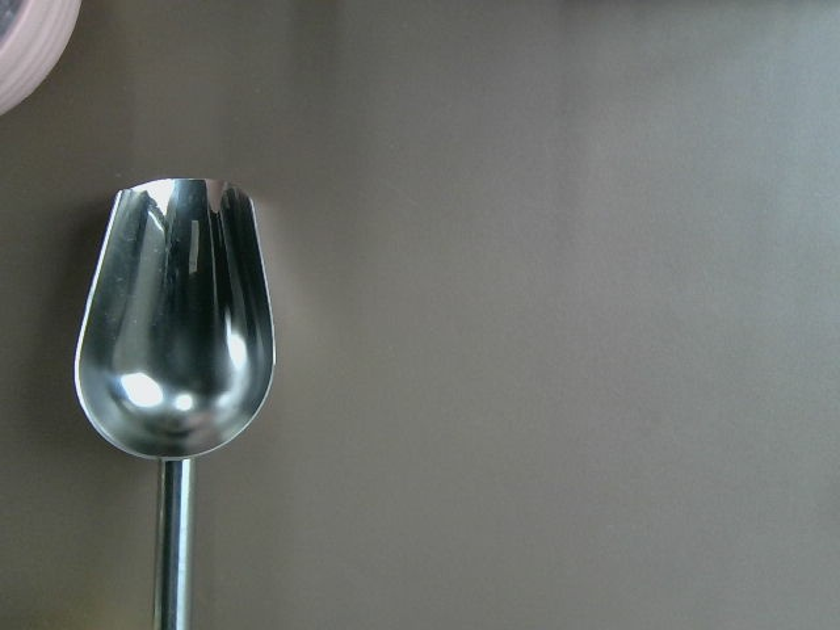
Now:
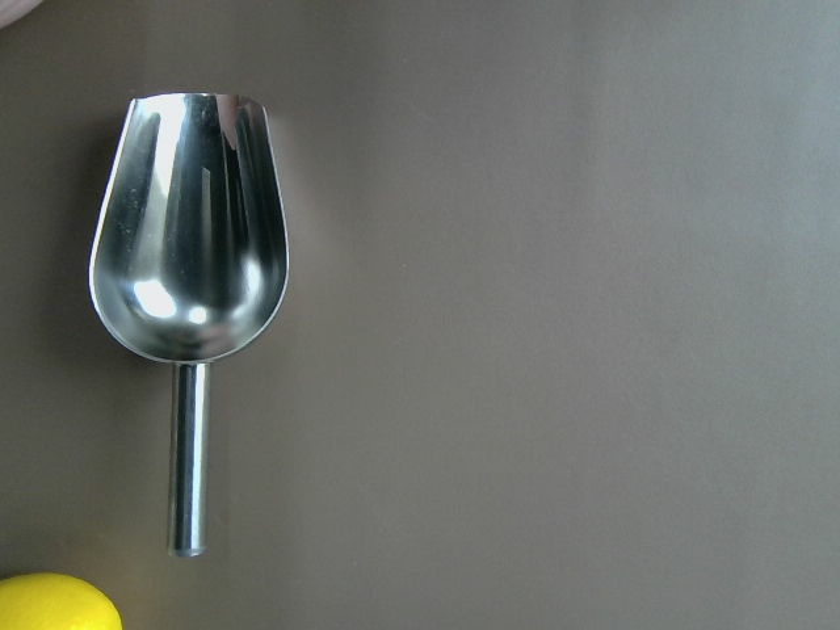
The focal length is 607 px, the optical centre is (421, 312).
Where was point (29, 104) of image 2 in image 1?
[14, 186]
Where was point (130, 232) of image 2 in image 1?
[116, 322]
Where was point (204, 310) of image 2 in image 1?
[190, 396]
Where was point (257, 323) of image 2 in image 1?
[245, 414]
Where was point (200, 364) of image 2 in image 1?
[185, 459]
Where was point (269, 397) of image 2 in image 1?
[254, 477]
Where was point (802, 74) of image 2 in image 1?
[782, 161]
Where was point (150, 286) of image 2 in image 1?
[136, 373]
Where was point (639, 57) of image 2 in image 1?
[624, 144]
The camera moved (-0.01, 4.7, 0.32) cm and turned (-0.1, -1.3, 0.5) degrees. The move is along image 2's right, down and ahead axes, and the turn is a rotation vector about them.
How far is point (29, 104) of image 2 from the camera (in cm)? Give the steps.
In image 1: (14, 186)
Lens distortion: small
Without the rotation = (14, 186) rotated by (0.1, 1.3, -0.5) degrees = (32, 190)
Disparity in y = 190 - 104 = 86 px
Pixels from centre = 190 - 312 = -122 px
Depth = (focal length * move down - pixels from centre * move ahead) / disparity = (607 * 4.7 - (-122) * 0.32) / 86 = (2852.9 - (-39.04)) / 86 = 2891.94 / 86 = 33.6 cm
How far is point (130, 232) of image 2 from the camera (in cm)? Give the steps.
In image 1: (116, 322)
Lens distortion: small
Without the rotation = (116, 322) rotated by (0.1, 1.3, -0.5) degrees = (133, 323)
Disparity in y = 323 - 232 = 91 px
Pixels from centre = 323 - 312 = 11 px
Depth = (focal length * move down - pixels from centre * move ahead) / disparity = (607 * 4.7 - 11 * 0.32) / 91 = (2852.9 - 3.52) / 91 = 2849.38 / 91 = 31.3 cm
